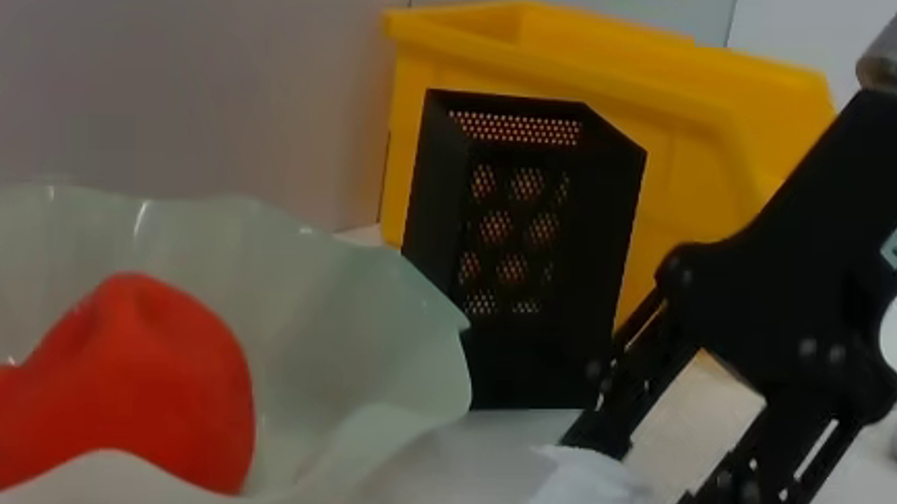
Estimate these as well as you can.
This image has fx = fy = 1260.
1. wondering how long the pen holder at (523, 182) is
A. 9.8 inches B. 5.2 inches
B
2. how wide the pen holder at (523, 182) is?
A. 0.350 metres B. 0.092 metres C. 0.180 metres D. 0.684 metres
B
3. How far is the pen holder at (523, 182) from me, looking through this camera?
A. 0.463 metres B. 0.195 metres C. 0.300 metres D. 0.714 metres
A
